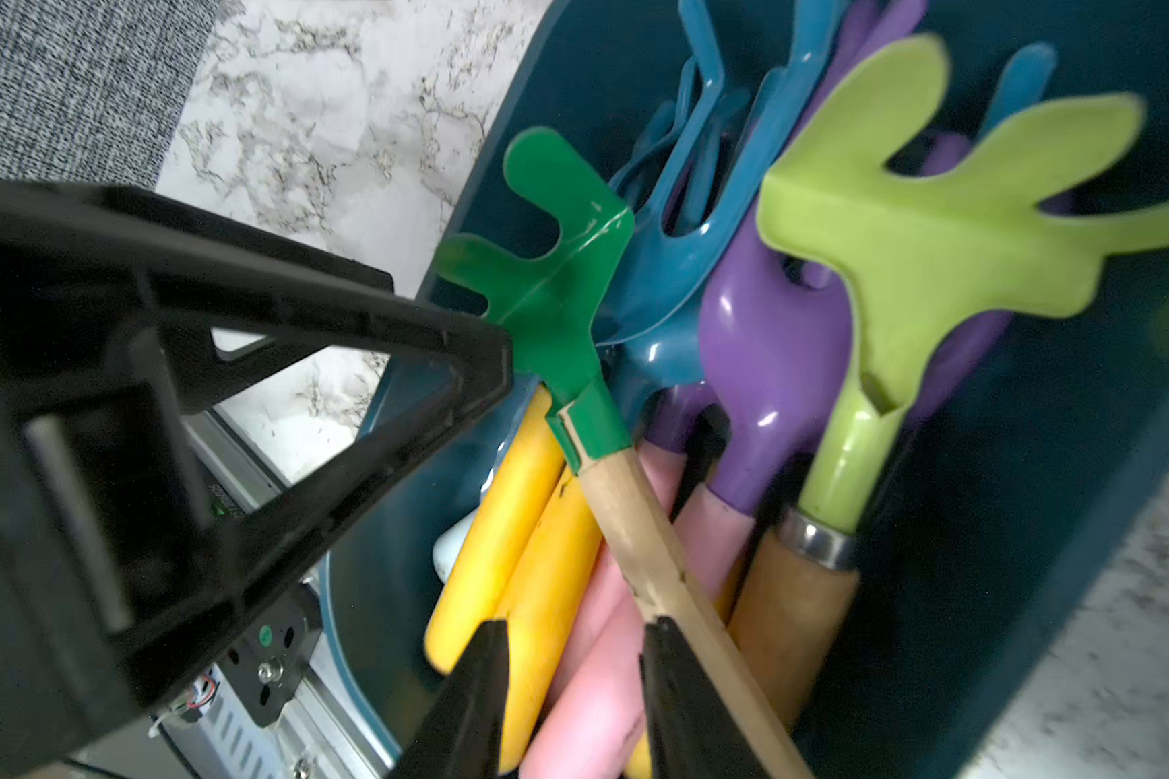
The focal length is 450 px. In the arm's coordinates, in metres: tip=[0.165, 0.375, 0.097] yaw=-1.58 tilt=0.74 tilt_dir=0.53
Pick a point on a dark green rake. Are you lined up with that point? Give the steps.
Dark green rake: pixel (558, 281)
Spot straight below the gripper: (630, 604)
Gap right in the picture ≈ -0.009 m
Gap up in the picture ≈ 0.080 m
Picture right, in the arm's axes = (cos(yaw), sin(yaw)) = (cos(-1.58), sin(-1.58)) = (-0.009, -1.000)
Picture up, in the arm's axes = (-sin(yaw), cos(yaw)) = (1.000, -0.009)
Move = gap right × picture right + gap up × picture up = -0.009 × (-0.009, -1.000) + 0.080 × (1.000, -0.009) = (0.080, 0.008) m
New position = tip + move = (0.165, 0.375) + (0.080, 0.008) = (0.245, 0.383) m
Length of the move = √(0.080² + 0.008²) = 0.080 m
Lined up (within 0.02 m)? 0.080 ≥ 0.02, so no
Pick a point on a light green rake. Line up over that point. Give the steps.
Light green rake: pixel (926, 230)
Spot straight below the gripper: (630, 604)
Gap right in the picture ≈ 0.071 m
Gap up in the picture ≈ 0.082 m
Picture right, in the arm's axes = (cos(yaw), sin(yaw)) = (cos(-1.58), sin(-1.58)) = (-0.009, -1.000)
Picture up, in the arm's axes = (-sin(yaw), cos(yaw)) = (1.000, -0.009)
Move = gap right × picture right + gap up × picture up = 0.071 × (-0.009, -1.000) + 0.082 × (1.000, -0.009) = (0.081, -0.072) m
New position = tip + move = (0.165, 0.375) + (0.081, -0.072) = (0.246, 0.303) m
Length of the move = √(0.081² + (-0.072)²) = 0.108 m
Lined up before the move (within 0.02 m)? 0.108 ≥ 0.02, so no
